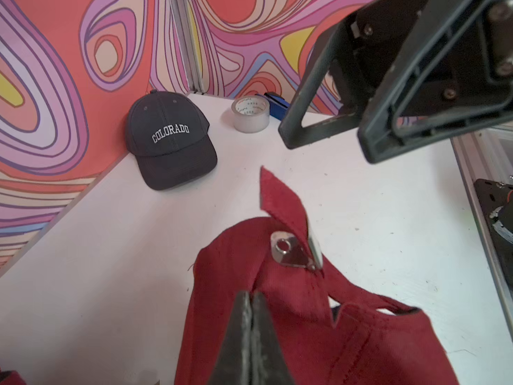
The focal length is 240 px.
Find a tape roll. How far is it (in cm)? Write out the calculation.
Pixel: (249, 109)
Endpoints: (233, 114), (269, 114)
Apparent span = 269 - 233 = 36 px
Actual span ≈ 8.9 cm
Depth = focal length * actual span / apparent span = 240 * 8.9 / 36 = 59.3 cm
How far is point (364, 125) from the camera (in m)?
0.101
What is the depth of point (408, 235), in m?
0.386
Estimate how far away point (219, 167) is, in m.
0.519
